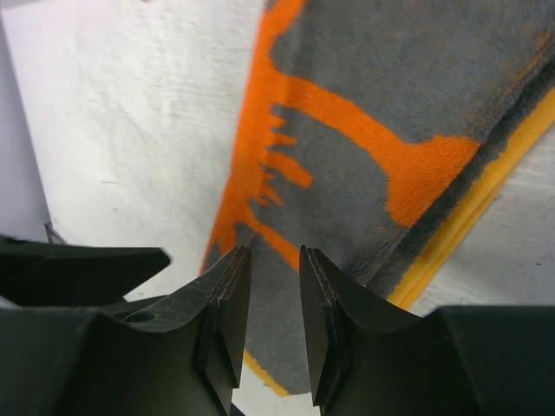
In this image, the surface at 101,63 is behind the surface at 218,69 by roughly 10.5cm.
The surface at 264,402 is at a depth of 28.9cm.
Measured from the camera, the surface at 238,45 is 19.9cm away.
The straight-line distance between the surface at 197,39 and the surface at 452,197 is 18.3cm.
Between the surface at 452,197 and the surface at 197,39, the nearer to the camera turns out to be the surface at 452,197.
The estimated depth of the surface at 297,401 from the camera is 25.6cm.
